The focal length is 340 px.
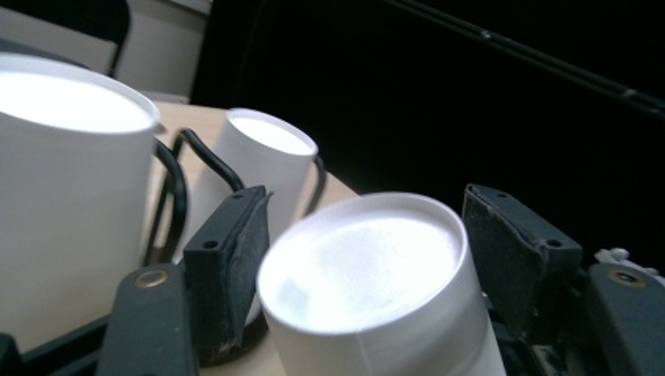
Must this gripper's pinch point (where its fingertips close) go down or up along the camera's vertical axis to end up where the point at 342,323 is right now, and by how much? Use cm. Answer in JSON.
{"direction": "down", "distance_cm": 2.0}

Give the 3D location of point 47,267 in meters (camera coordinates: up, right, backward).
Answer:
(-0.026, -0.093, -0.110)

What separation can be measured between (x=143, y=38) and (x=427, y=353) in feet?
5.65

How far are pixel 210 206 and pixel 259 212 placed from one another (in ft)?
0.34

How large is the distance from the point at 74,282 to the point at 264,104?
1.43 m

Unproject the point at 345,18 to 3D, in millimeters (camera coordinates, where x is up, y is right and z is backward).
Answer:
(622, 47, -1236)

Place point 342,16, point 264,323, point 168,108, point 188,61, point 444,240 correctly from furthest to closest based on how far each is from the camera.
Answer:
1. point 188,61
2. point 342,16
3. point 168,108
4. point 264,323
5. point 444,240

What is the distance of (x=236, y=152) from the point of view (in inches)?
6.91

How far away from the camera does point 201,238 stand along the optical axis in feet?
0.24

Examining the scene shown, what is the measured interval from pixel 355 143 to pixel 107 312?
45.59 inches

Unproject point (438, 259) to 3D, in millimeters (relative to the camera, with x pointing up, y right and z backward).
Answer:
(-17, 25, -81)

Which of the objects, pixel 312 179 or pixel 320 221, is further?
pixel 312 179

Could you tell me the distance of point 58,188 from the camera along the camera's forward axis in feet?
0.33

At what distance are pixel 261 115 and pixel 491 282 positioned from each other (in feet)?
0.57

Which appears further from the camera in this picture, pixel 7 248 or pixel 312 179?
pixel 312 179

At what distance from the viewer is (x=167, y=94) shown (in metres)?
1.65

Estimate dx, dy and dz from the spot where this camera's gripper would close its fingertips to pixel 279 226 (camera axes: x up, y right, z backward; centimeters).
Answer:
(-1.5, -4.1, -8.9)

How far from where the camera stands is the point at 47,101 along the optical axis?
0.10 m

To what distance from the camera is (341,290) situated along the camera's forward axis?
0.08 m

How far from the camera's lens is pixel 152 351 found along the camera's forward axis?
50 mm

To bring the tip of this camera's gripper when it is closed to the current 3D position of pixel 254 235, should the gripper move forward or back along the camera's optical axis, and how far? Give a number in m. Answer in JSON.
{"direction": "back", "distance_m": 0.025}

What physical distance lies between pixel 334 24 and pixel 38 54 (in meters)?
0.94

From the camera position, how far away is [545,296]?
70mm

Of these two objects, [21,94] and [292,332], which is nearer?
[292,332]

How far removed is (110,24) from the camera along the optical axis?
2.654ft

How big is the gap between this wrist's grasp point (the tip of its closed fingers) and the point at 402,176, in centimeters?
108.0

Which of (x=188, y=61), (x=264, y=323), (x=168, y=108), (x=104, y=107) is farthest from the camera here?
(x=188, y=61)
